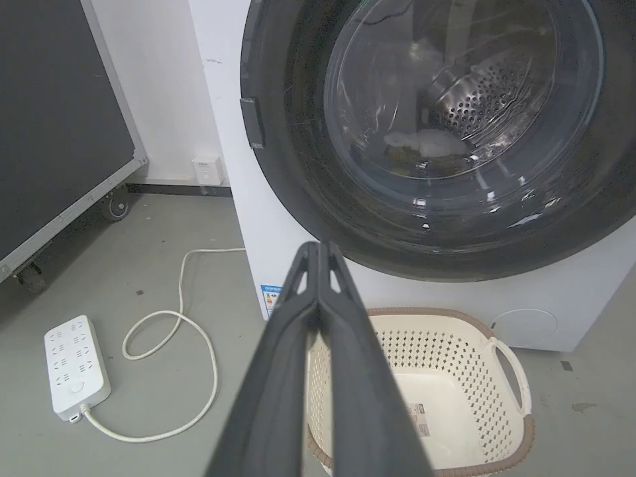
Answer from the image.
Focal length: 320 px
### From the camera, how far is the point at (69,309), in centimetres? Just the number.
82.5

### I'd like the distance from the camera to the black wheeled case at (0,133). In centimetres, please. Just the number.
70.7

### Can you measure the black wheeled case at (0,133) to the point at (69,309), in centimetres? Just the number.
43.9

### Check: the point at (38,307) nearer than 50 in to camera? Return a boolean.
True

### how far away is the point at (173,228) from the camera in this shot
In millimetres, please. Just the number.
1102

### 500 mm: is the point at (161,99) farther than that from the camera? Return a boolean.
True

